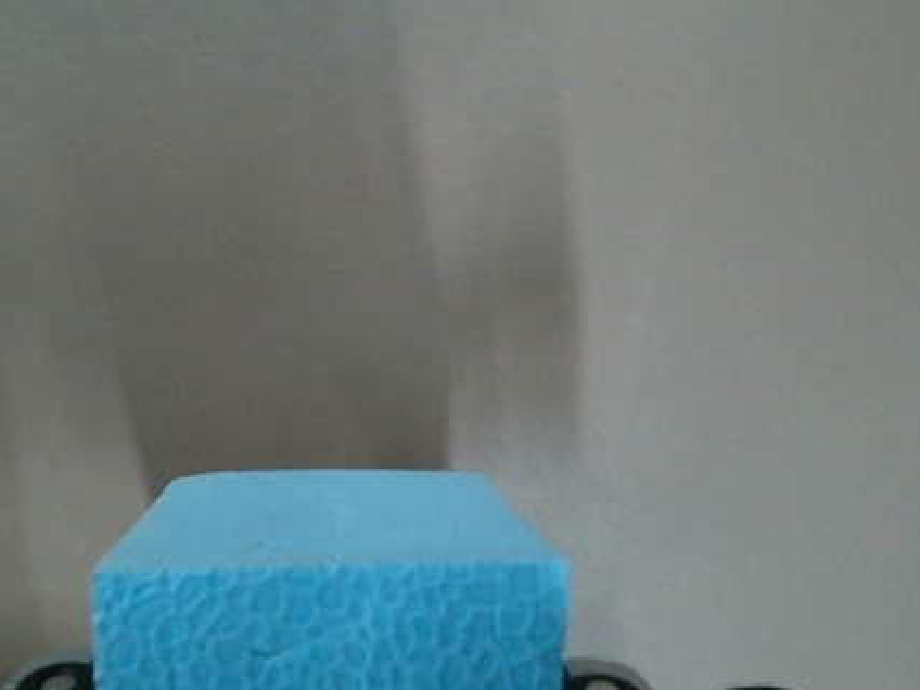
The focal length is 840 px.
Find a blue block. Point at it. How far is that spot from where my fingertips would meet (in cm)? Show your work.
Where the fingertips would meet: pixel (333, 639), depth ≈ 16.4 cm
Blue block: pixel (328, 647), depth ≈ 10.3 cm
Forward = object depth - fingertip depth = 10.3 - 16.4 = -6.1 cm
Right of the fingertips ≈ 0.3 cm
Down from the fingertips ≈ -2.2 cm
Straight-line distance = sqrt(forward^2 + right^2 + down^2) = sqrt((-6.1)^2 + 0.3^2 + (-2.2)^2) = 6.5 cm
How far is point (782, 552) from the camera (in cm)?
18.7
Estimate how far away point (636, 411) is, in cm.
18.2
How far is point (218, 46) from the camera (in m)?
0.166
